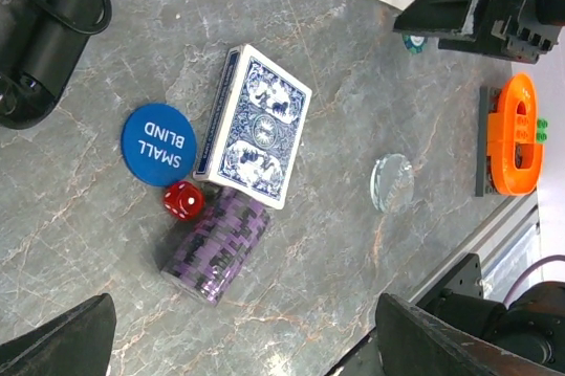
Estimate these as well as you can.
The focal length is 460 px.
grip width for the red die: 2 centimetres
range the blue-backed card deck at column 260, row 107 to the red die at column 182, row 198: 8 centimetres
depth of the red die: 27 centimetres
